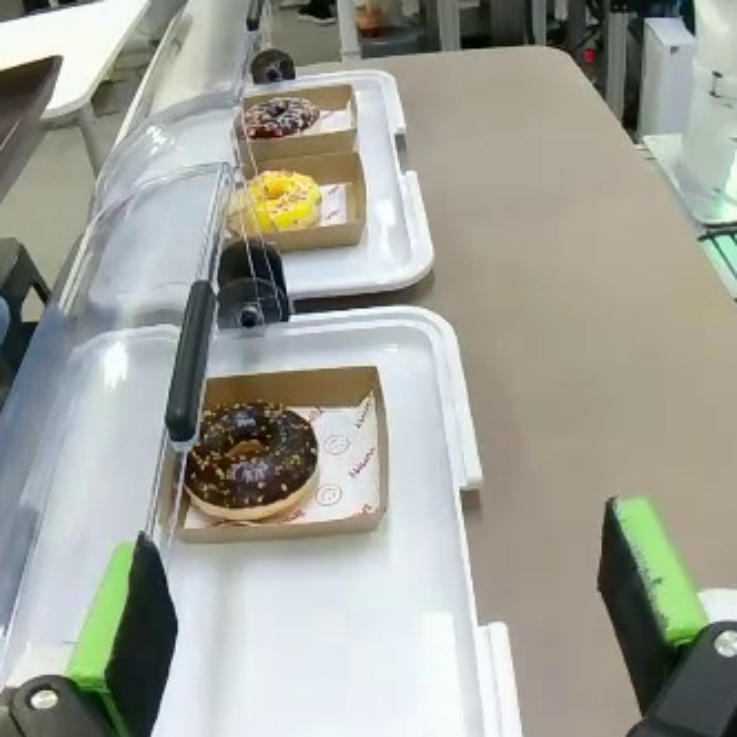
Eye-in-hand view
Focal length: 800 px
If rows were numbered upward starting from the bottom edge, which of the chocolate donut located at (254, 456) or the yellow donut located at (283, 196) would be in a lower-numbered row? the chocolate donut
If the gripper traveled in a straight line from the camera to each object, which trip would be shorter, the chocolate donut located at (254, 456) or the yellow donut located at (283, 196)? the chocolate donut
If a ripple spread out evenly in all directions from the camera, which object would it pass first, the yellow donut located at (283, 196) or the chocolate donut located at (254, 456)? the chocolate donut
